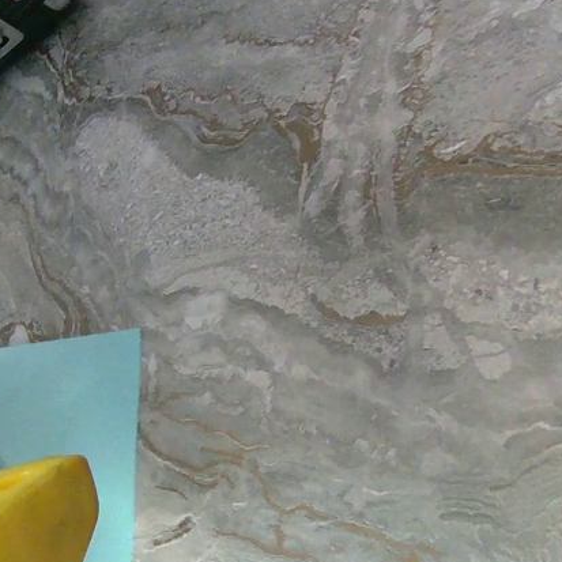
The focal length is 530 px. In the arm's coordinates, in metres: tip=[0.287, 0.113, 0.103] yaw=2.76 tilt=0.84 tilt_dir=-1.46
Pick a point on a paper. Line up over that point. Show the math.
Paper: at (36, 400)
Going straight down, the gripper lands at: (486, 453)
Gap right in the picture ≈ -0.232 m
Gap up in the picture ≈ 0.025 m
Picture right, in the arm's axes = (cos(yaw), sin(yaw)) = (cos(2.76), sin(2.76)) = (-0.928, 0.372)
Picture up, in the arm's axes = (-sin(yaw), cos(yaw)) = (-0.372, -0.928)
Move = gap right × picture right + gap up × picture up = -0.232 × (-0.928, 0.372) + 0.025 × (-0.372, -0.928) = (0.206, -0.110) m
Goal = tip + move = (0.287, 0.113) + (0.206, -0.110) = (0.493, 0.003) m
Distance to move = √(0.206² + (-0.110)²) = 0.234 m
Lined up before moving (within 0.02 m)? 0.234 ≥ 0.02, so no
